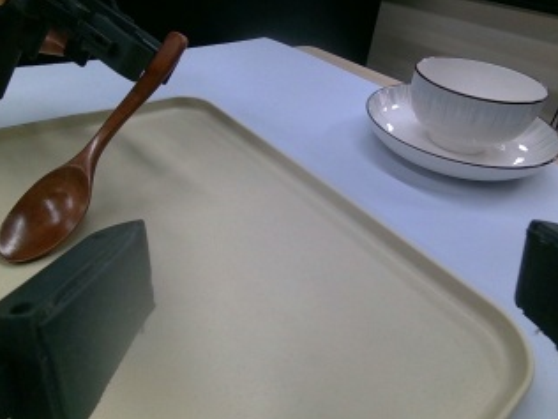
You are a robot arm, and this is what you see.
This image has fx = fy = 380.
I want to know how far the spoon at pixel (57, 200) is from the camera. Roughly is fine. 24cm
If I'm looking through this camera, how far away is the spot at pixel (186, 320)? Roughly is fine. 20cm
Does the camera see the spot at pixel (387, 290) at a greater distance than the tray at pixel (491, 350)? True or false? true
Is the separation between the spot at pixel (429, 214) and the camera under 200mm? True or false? false
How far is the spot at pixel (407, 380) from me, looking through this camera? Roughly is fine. 18cm
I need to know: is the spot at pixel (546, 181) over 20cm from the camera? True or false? true
